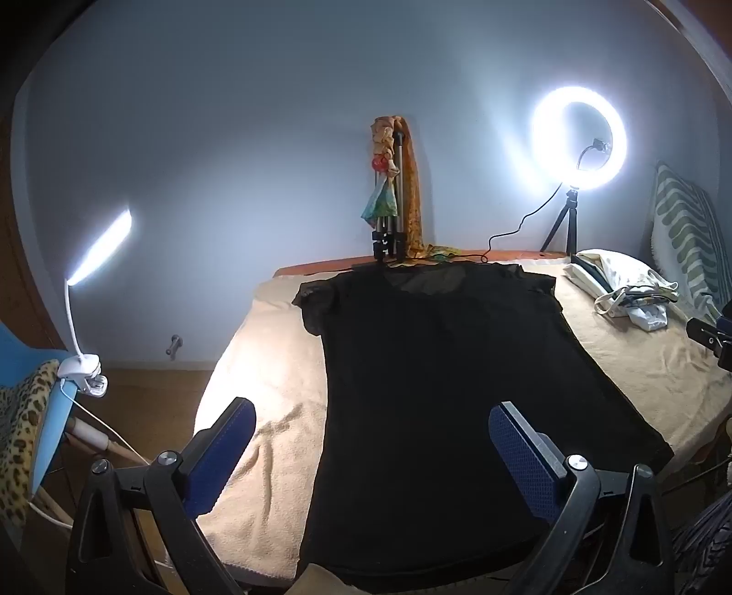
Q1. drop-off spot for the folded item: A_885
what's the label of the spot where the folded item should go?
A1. A_885

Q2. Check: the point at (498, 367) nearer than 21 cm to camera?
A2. nope

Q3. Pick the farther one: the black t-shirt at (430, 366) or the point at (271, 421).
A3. the black t-shirt at (430, 366)

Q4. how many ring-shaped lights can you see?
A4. there's just one ring-shaped light.

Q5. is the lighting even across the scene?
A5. no, it's bright near the glowing lamps and pretty dark around the edges.

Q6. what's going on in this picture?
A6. a gripper with two blue-padded jaws is held in front of a black short-sleeved top laid out on a beige cloth, with a couple of lit lamps around it.

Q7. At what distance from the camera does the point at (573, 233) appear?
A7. approx. 56.8 cm

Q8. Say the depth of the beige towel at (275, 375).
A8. approx. 36.8 cm

